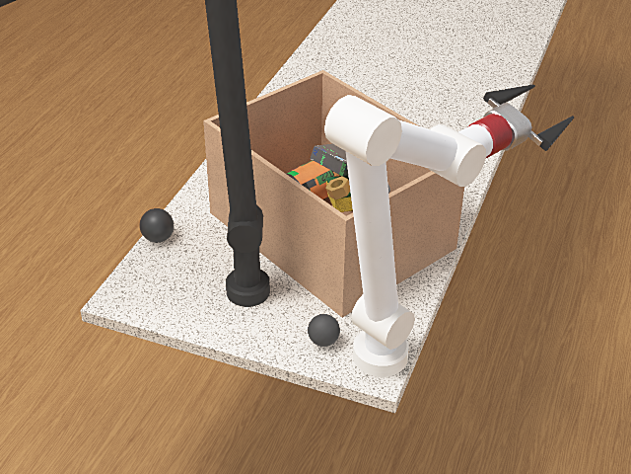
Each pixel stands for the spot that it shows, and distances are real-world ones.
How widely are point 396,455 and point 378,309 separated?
84.0 centimetres

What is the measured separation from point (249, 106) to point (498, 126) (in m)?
0.550

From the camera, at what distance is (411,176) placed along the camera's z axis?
1.925m

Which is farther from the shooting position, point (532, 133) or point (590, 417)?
point (590, 417)

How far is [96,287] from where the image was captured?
275.4cm

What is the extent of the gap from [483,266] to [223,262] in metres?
1.163

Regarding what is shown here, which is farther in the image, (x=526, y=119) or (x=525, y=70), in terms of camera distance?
(x=525, y=70)

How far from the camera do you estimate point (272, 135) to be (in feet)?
6.566

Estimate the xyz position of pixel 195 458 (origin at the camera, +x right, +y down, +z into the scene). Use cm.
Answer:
(-27.9, 51.5, 229.9)

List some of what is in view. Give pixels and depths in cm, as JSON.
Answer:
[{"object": "nut", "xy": [338, 188], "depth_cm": 177.6}, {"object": "box", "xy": [330, 158], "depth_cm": 186.0}]

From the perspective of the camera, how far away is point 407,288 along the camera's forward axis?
6.013 feet

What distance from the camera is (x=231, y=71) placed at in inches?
59.11

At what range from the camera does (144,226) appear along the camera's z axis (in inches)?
74.43

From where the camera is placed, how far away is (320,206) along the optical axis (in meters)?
1.673

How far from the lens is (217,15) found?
1442 mm

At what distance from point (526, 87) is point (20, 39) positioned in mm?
2697

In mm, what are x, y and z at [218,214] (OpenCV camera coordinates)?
(-194, -44, 1979)
